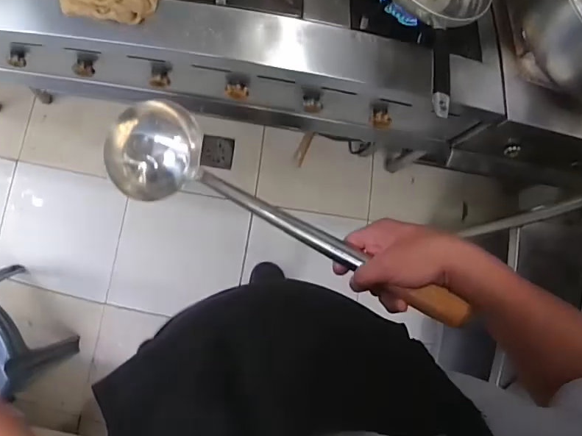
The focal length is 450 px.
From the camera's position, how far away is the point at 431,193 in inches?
63.42

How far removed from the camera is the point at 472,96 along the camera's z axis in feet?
3.26

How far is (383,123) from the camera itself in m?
0.93

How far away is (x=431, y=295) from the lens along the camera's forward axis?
42.2 centimetres

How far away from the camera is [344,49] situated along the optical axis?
80.6 centimetres

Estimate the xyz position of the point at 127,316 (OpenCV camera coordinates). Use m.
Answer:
(-0.493, 0.325, 1.348)

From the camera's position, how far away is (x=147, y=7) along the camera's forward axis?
0.68 m

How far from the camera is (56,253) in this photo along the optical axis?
134.1 cm

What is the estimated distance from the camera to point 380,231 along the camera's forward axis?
0.48 meters

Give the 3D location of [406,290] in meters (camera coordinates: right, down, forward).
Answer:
(0.116, 0.072, 0.431)

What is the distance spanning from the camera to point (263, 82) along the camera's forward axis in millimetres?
858
